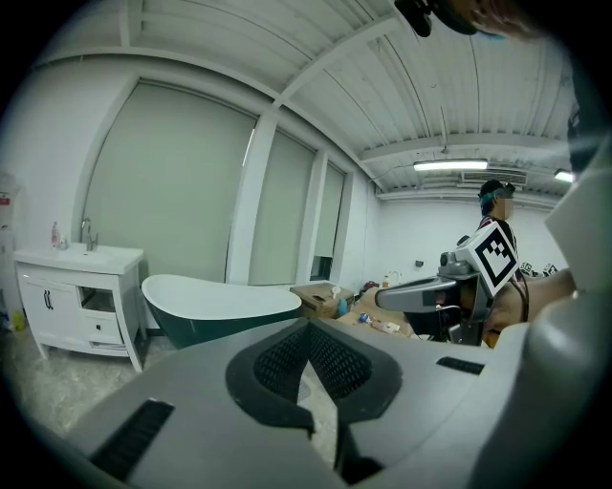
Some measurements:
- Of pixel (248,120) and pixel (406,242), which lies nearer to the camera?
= pixel (248,120)
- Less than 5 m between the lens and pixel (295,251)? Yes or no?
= yes
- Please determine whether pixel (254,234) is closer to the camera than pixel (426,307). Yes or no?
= no
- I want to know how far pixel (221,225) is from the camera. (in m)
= 1.39
